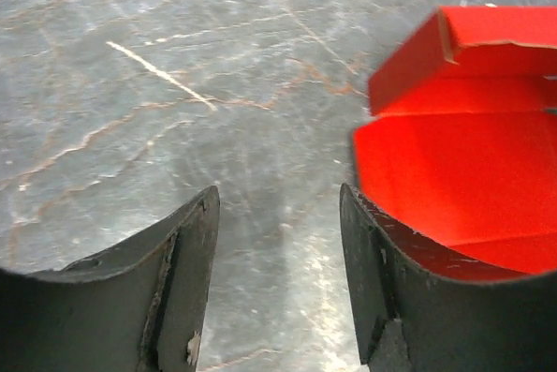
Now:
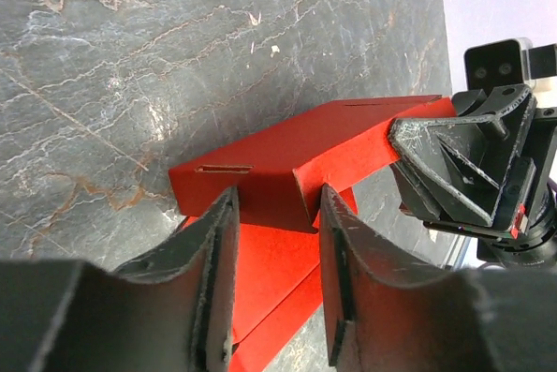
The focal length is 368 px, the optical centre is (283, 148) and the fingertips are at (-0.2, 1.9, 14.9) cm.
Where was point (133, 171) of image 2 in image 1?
[344, 72]
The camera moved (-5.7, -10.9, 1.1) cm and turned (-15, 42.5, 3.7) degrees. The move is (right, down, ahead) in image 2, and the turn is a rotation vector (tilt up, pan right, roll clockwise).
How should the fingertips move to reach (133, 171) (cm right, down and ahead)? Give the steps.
Same point in image 1: (344, 72)
Lens distortion: small
With the camera's turn undone = (344, 72) rotated by (15, -42.5, -3.7) degrees = (19, -63)
Shift in y = -63 − 171 = -234 px
Pixels from centre = -63 − 148 = -211 px
Depth = (focal length × move down − pixels from centre × move ahead) / shift = (368 × (-10.9) − (-211) × 1.1) / (-234) = (-4011.2 − (-232.1)) / (-234) = -3779.1 / (-234) = 16.1 cm
Right of the camera = (x − centre x) × depth / focal length = (133 − 283) × 16.1 / 368 = -6.6 cm
Down from the camera = (y − centre y) × depth / focal length = (171 − 148) × 16.1 / 368 = 1.0 cm
Offset = (right, down, depth) − fingertips = (-6.6, 1.0, 16.1) − (-0.2, 1.9, 14.9) = (-6.4, -0.9, 1.2) cm
Is that point where the fingertips would close? no
